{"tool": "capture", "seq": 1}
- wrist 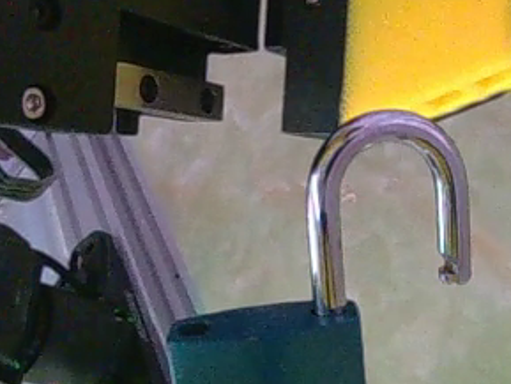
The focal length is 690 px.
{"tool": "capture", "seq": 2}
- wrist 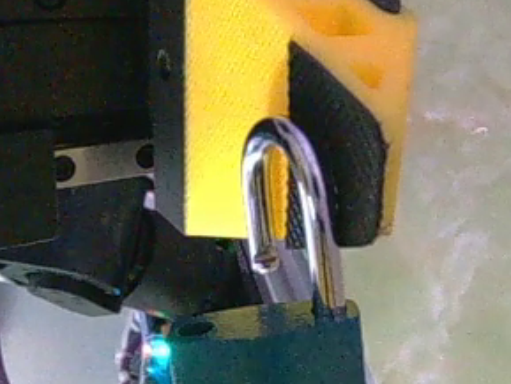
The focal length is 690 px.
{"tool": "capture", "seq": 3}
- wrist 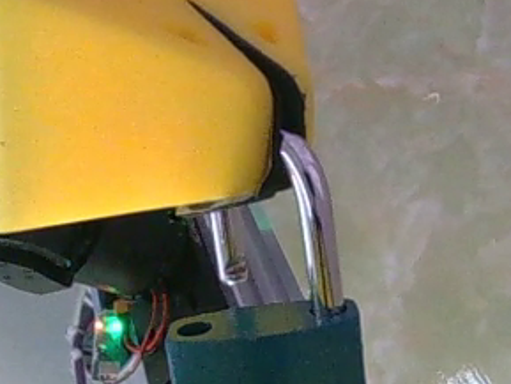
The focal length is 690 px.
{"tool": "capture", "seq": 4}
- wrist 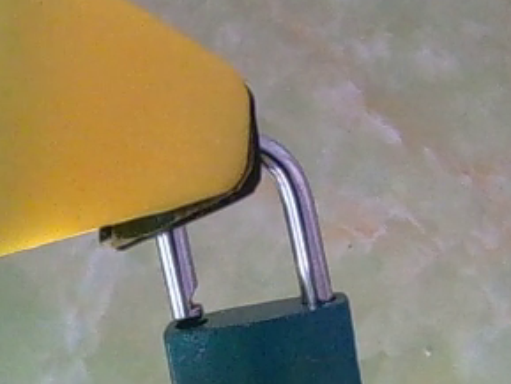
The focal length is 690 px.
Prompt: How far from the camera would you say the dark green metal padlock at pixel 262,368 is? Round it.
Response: 3 inches

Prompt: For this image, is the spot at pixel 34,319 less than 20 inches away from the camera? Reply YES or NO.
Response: YES

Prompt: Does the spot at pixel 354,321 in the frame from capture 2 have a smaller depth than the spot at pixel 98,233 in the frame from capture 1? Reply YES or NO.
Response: YES

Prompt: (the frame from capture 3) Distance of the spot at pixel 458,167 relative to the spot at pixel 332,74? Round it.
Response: 4 inches

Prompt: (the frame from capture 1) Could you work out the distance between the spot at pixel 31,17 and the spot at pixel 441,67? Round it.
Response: 3 inches

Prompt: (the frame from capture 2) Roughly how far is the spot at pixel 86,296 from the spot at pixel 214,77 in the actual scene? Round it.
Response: 11 inches

